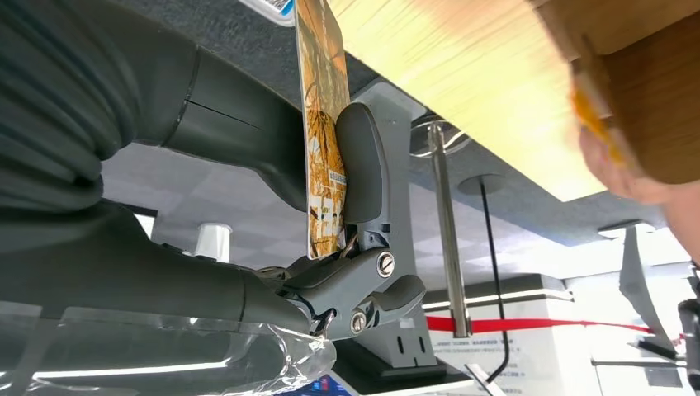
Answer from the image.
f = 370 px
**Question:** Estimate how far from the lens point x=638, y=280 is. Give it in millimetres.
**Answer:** Close to 2462 millimetres.

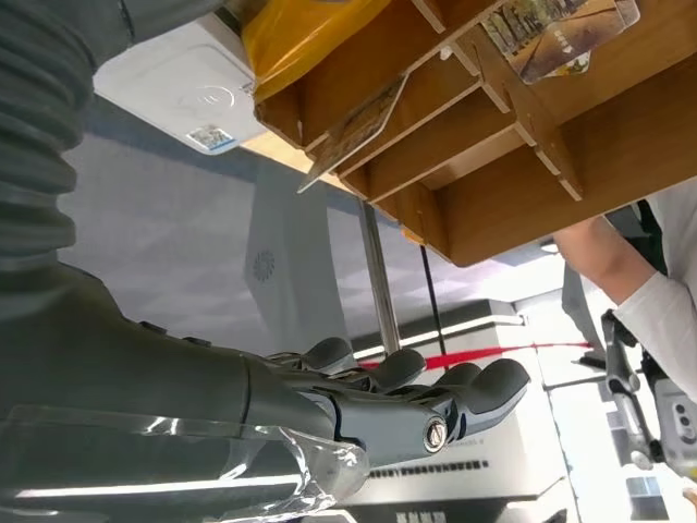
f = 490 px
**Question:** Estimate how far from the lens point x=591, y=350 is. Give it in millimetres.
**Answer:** Close to 3085 millimetres.

